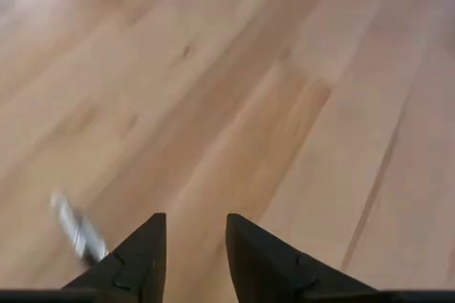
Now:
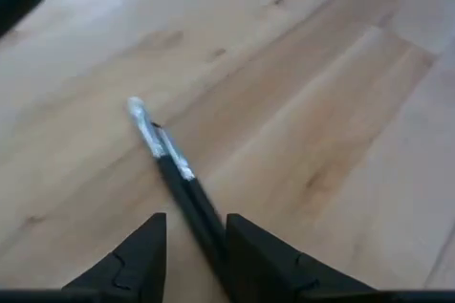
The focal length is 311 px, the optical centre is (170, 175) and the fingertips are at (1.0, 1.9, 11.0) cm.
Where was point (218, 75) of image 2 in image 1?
[132, 150]
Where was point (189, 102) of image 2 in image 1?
[109, 184]
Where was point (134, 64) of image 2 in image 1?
[55, 153]
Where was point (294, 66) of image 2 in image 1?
[204, 123]
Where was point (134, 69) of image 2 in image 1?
[55, 158]
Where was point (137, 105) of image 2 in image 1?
[59, 202]
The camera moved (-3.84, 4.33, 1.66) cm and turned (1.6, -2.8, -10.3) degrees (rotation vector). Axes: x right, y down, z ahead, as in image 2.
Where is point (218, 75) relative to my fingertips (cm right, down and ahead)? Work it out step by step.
In image 1: (132, 150)
Lens distortion: small
Without the rotation = (132, 150) rotated by (-1.6, 2.8, 10.3) degrees = (152, 154)
Parallax in y = 154 - 75 = 79 px
Pixels from centre = 154 - 175 = -21 px
Depth = (focal length × move down - pixels from centre × move ahead) / parallax = (311 × 4.33 - (-21) × 1.66) / 79 = (1346.63 - (-34.86)) / 79 = 1381.49 / 79 = 17.5 cm
Right of the camera = (x - centre x) × depth / focal length = (218 - 170) × 17.5 / 311 = 2.7 cm
Down from the camera = (y - centre y) × depth / focal length = (75 - 175) × 17.5 / 311 = -5.6 cm
From the fingertips = (right, down, depth) - fingertips = (2.7, -5.6, 17.5) - (1.0, 1.9, 11.0) = (1.7, -7.5, 6.5) cm
Between the fingers? no
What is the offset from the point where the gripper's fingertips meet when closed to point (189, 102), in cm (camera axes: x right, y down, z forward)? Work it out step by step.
In image 1: (109, 184)
Lens distortion: small
Without the rotation = (109, 184) rotated by (-1.6, 2.8, 10.3) degrees = (123, 183)
Parallax in y = 183 - 102 = 81 px
Pixels from centre = 183 - 175 = 8 px
Depth = (focal length × move down - pixels from centre × move ahead) / parallax = (311 × 4.33 - 8 × 1.66) / 81 = (1346.63 - 13.28) / 81 = 1333.35 / 81 = 16.5 cm
Right of the camera = (x - centre x) × depth / focal length = (189 - 170) × 16.5 / 311 = 1.0 cm
Down from the camera = (y - centre y) × depth / focal length = (102 - 175) × 16.5 / 311 = -3.9 cm
From the fingertips = (right, down, depth) - fingertips = (1.0, -3.9, 16.5) - (1.0, 1.9, 11.0) = (0.0, -5.8, 5.5) cm
Between the fingers? no
